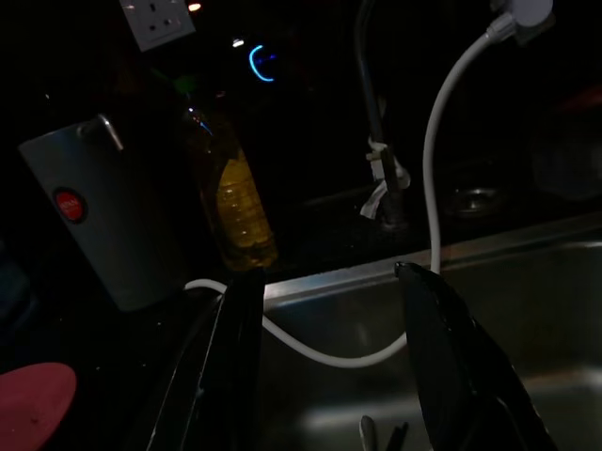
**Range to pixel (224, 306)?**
About 8.4 centimetres

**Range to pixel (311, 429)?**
About 48.1 centimetres

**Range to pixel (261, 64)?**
About 48.5 centimetres

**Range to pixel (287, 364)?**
About 47.4 centimetres

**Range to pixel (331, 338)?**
About 47.0 centimetres

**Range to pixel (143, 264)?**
About 46.4 centimetres

